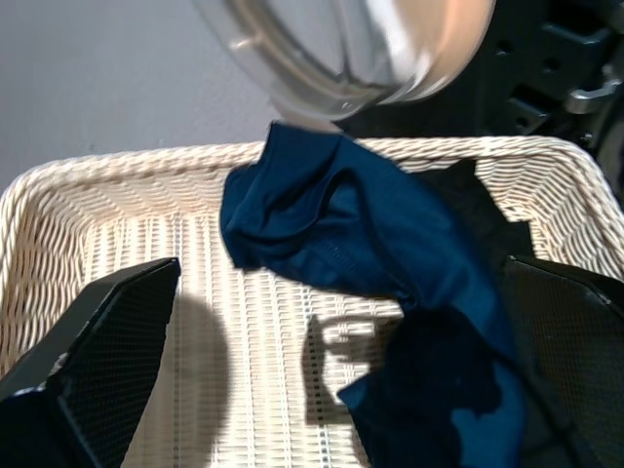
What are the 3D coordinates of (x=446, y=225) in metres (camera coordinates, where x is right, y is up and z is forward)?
(0.084, 0.004, 0.234)

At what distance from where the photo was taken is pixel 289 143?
25.4cm

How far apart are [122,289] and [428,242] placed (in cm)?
19.0

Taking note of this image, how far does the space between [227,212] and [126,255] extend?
0.114 metres

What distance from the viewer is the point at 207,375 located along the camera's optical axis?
0.957ft

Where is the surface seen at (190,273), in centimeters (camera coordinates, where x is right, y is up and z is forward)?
(-10.1, -3.5, 32.3)

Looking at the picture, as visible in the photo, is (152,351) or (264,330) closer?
(152,351)

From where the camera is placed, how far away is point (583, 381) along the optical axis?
7.7cm

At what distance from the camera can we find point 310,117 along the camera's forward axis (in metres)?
0.399

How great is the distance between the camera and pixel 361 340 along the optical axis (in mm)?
300

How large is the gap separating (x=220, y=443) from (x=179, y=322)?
0.314 feet

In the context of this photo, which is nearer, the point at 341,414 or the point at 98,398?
the point at 98,398

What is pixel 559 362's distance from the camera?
8.5 cm

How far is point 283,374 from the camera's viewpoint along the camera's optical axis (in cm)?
29.1

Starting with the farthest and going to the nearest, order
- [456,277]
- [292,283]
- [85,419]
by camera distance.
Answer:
[292,283], [456,277], [85,419]

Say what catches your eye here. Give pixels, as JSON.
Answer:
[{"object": "basket", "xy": [147, 186]}]

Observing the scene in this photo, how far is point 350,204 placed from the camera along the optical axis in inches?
9.88

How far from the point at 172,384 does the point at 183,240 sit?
4.64 inches
